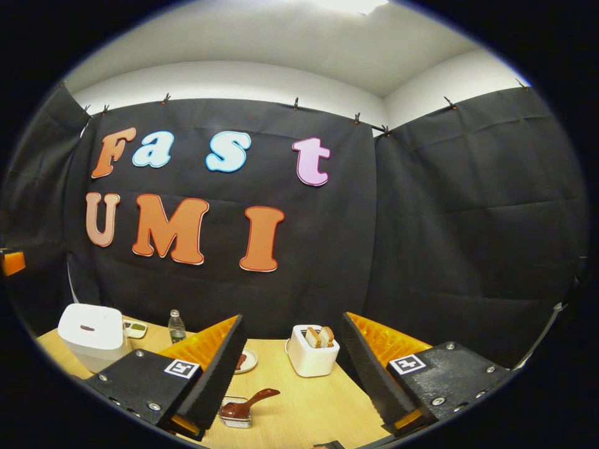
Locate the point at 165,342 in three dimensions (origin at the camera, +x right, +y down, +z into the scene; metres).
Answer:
(-0.539, 0.542, 0.530)

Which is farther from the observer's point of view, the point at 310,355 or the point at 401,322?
the point at 401,322

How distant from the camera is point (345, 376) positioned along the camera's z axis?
1.505 ft

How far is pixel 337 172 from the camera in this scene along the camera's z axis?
95.6 cm

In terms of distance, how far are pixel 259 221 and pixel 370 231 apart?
549 millimetres

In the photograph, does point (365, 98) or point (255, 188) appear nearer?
point (255, 188)

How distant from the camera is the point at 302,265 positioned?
0.871 metres

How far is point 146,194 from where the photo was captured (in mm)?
690

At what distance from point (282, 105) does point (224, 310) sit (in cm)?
120.5

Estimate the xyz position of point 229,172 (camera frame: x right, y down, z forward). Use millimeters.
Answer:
(-303, -259, 805)

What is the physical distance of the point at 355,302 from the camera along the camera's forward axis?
3.025ft

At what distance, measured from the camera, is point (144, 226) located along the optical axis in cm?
68.4

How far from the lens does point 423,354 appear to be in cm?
6.1

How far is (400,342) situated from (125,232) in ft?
3.387

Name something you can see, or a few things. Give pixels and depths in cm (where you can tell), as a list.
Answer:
- bottle (176, 327): 48.8 cm
- small plate (248, 362): 52.0 cm
- small dish (135, 327)
- cooker (91, 333)
- pale wooden table (319, 406)
- small clear container (236, 416)

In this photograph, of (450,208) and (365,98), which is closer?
(450,208)

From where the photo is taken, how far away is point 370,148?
1.019 meters

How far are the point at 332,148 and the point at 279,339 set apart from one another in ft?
3.688
